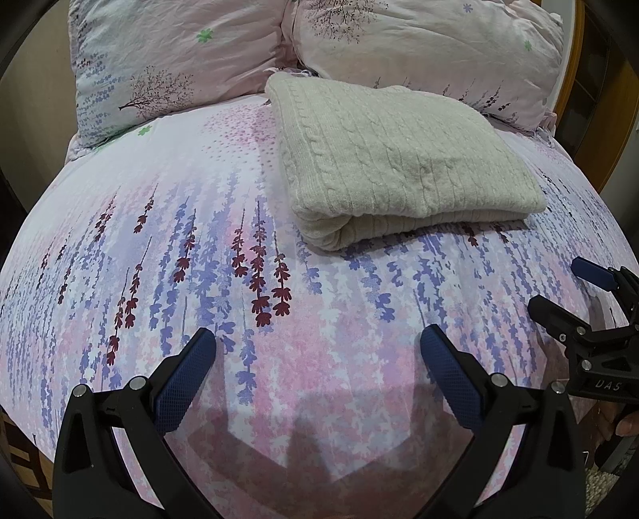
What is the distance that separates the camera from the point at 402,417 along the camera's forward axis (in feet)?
0.303

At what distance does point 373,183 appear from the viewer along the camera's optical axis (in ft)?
0.389

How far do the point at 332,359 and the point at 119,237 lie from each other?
0.610 feet

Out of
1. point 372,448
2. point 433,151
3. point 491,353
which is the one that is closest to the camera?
point 372,448

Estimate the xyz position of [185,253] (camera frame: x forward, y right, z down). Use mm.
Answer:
(142, -84, -5)

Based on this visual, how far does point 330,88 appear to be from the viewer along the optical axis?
16.0 centimetres

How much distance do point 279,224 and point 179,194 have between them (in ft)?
0.318

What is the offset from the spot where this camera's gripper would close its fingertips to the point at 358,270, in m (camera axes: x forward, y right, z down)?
(0.005, 0.022, -0.029)

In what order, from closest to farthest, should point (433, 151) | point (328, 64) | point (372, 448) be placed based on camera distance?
point (372, 448) < point (433, 151) < point (328, 64)

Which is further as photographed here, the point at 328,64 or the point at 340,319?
the point at 328,64

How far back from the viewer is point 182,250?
14.3 centimetres

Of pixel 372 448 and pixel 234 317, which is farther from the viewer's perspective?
pixel 234 317

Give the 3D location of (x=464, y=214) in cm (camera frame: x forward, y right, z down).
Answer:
(14.5, 10.0, -3.1)

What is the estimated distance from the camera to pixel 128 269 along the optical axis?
13.8 cm

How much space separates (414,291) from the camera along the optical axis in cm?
12.8

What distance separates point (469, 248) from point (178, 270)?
190 millimetres

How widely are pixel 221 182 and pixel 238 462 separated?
187 mm

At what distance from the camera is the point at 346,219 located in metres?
0.124

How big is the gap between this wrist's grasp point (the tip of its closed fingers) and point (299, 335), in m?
0.017

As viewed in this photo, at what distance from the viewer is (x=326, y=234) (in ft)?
0.424

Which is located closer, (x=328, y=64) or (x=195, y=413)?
(x=195, y=413)

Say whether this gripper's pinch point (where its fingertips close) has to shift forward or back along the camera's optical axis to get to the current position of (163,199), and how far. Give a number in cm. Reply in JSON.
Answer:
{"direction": "forward", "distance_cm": 4.2}

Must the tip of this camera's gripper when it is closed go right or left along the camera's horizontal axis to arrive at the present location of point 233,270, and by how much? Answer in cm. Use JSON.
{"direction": "left", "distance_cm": 4.8}

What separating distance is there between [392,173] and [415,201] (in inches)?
0.82

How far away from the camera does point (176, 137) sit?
23.5 centimetres

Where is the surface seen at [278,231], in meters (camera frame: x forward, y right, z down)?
(0.150, -0.024, -0.018)

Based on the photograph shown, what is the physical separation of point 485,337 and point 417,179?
0.324 feet
